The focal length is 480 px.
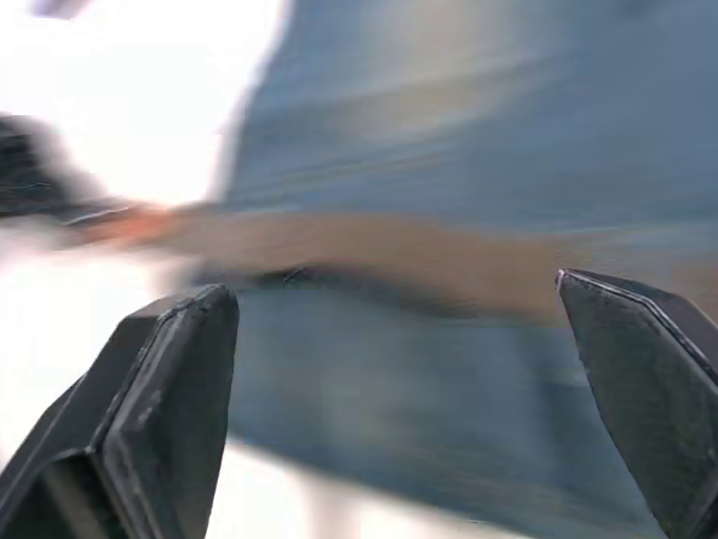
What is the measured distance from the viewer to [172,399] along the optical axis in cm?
6.4

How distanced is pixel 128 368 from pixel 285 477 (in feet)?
0.48

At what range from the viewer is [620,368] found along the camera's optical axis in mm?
80

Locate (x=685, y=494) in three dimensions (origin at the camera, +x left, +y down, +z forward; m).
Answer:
(-0.045, 0.031, 0.065)

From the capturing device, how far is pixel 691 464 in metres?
0.06

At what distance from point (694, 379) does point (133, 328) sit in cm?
7.9

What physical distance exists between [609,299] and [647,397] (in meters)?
0.02

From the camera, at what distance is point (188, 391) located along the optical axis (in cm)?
6.9

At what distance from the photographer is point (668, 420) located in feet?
0.22

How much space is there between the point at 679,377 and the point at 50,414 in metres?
0.08

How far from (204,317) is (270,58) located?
343 millimetres

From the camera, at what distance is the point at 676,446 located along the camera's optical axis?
67mm

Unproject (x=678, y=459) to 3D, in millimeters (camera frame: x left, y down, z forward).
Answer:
(-45, 27, 66)

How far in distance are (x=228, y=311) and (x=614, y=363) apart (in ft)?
0.23

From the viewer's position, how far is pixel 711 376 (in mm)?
61

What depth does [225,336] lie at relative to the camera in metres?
0.09

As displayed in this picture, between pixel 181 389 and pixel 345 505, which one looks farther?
pixel 345 505

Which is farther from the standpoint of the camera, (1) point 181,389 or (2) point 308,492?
(2) point 308,492

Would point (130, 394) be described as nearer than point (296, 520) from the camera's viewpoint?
Yes

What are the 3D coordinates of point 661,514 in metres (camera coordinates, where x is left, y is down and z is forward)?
(-0.045, 0.037, 0.071)

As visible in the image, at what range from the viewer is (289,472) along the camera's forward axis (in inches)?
7.55
